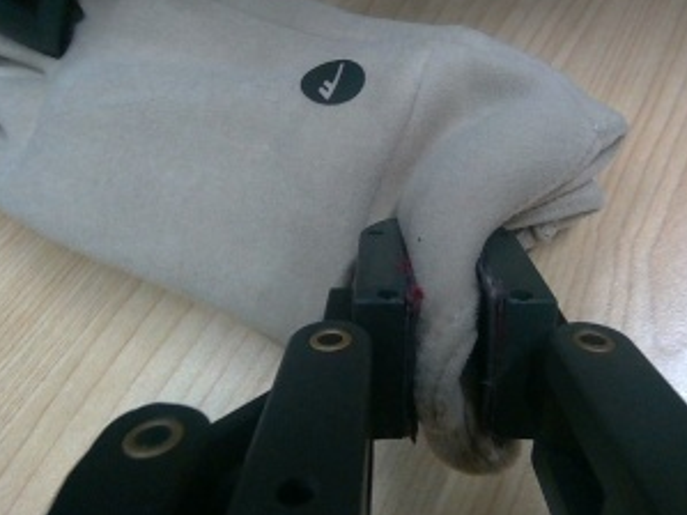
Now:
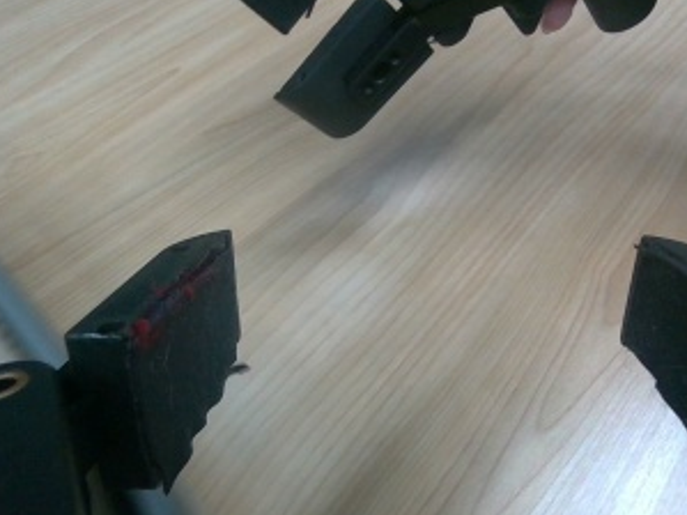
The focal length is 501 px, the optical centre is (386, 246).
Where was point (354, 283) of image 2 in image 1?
[184, 377]
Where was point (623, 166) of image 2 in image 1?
[636, 38]
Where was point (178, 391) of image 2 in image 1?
on the gripper
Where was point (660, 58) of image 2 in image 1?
out of view
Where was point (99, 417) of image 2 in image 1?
on the gripper
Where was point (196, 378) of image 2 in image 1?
on the gripper
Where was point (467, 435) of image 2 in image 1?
out of view
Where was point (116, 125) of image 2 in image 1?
out of view
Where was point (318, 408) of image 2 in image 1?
out of view
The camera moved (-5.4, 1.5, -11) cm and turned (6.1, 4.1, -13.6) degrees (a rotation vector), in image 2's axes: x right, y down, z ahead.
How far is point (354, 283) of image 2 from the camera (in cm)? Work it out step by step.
Same point in image 1: (184, 377)
Lens distortion: small
Without the rotation = (184, 377) rotated by (-6.1, -4.1, 13.6) degrees = (101, 381)
Parallax in x = 101 - 354 = -253 px
Pixels from centre = 101 - 386 = -285 px
Depth = (focal length × move right - pixels from centre × move ahead) / parallax = (501 × (-5.4) - (-285) × (-11)) / (-253) = (-2705.4 - 3135) / (-253) = -5840.4 / (-253) = 23.1 cm
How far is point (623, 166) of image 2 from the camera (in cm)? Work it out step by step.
Same point in image 1: (636, 38)
Lens distortion: small
Without the rotation = (636, 38) rotated by (-6.1, -4.1, 13.6) degrees = (619, 159)
Parallax in y = 159 - 166 = -7 px, too small to triangulate
Depth by eye ≈ 26.9 cm
